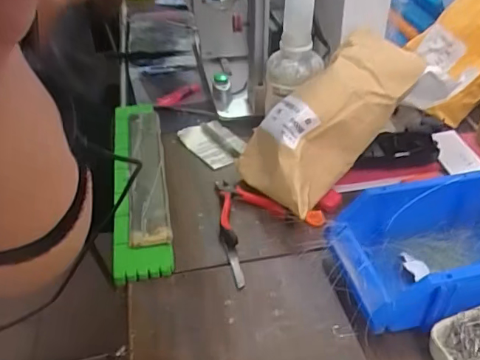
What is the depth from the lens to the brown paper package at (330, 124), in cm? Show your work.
Edges: (391, 42), (264, 194)
True size parallel to the image plane ~ 22.7 cm
Apparent size = sqrt((391 - 264)**2 + (194 - 42)**2) = 198 px
Focal length ~ 470 px
Depth = focal length * true size / apparent size = 470 * 22.7 / 198 = 53.9 cm
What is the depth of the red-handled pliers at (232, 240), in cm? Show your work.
Edges: (238, 184), (239, 289)
True size parallel to the image plane ~ 11.8 cm
Apparent size = sqrt((239 - 238)**2 + (289 - 184)**2) = 105 px
Depth = focal length * true size / apparent size = 470 * 11.8 / 105 = 52.8 cm
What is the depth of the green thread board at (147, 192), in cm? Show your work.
Edges: (143, 104), (143, 279)
True size parallel to the image plane ~ 22.3 cm
Apparent size = 279 - 104 = 175 px
Depth = focal length * true size / apparent size = 470 * 22.3 / 175 = 59.9 cm
